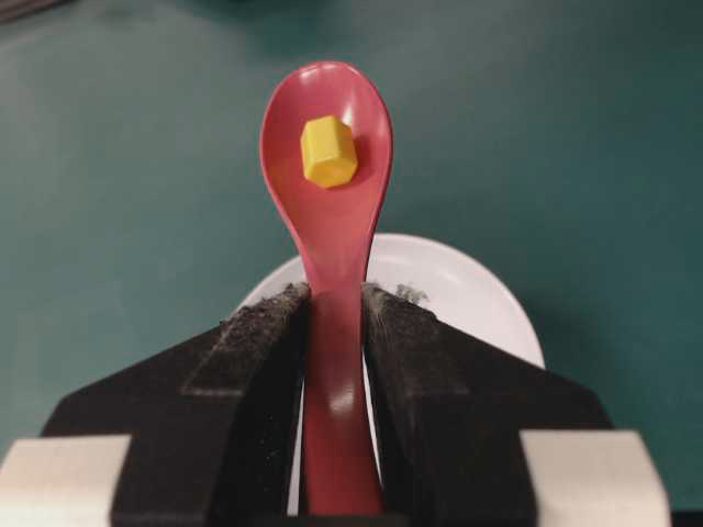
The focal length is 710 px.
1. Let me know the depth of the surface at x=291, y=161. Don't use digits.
Eighteen centimetres.
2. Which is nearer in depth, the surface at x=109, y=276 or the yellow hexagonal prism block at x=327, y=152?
The yellow hexagonal prism block at x=327, y=152.
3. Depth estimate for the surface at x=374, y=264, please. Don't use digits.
Thirty-five centimetres.
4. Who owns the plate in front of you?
can't tell from the photo
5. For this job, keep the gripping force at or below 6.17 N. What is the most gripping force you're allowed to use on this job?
The gripping force limit is 6.17 N.
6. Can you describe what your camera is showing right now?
My black gripper fingers are holding a red spoon with a yellow block in it, above a white plate on a dark green surface.
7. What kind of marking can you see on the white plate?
a small dark grey printed mark
